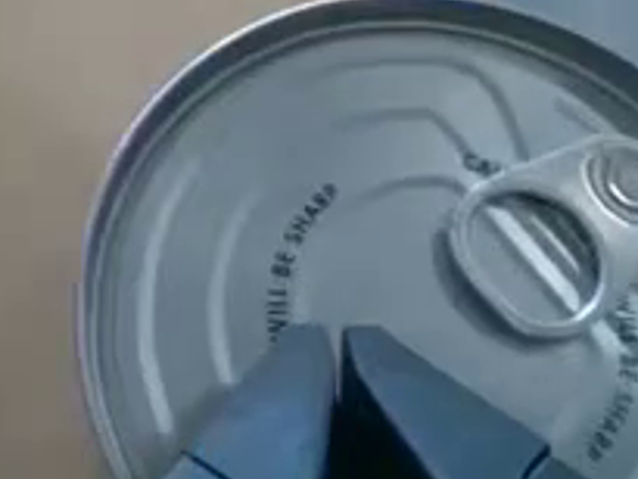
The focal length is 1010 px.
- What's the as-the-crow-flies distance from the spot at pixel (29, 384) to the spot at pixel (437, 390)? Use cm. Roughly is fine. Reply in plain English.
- The actual distance between the spot at pixel (29, 384) and the spot at pixel (437, 390) is close to 21cm.
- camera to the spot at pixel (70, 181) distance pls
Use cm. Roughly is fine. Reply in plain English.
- The distance between the lens and the spot at pixel (70, 181) is 30cm.
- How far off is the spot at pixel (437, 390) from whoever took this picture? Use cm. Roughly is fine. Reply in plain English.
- The range from the camera to the spot at pixel (437, 390) is 9cm.
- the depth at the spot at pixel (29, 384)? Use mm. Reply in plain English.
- The distance between the lens and the spot at pixel (29, 384) is 278mm.
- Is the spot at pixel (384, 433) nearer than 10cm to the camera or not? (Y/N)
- Y
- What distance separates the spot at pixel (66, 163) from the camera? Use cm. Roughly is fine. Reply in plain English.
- Relative to the camera, the spot at pixel (66, 163) sits at a depth of 31cm.
